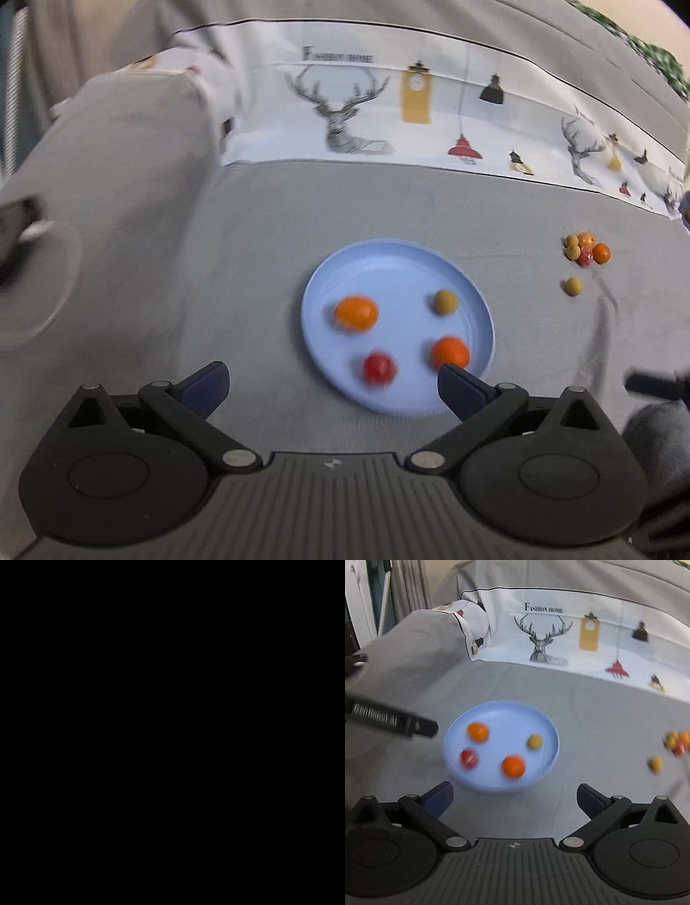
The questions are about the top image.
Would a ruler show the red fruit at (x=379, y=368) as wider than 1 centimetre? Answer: yes
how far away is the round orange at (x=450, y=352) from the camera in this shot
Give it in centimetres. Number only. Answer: 28
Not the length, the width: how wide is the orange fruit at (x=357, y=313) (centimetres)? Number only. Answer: 4
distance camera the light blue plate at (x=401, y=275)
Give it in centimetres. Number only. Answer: 36
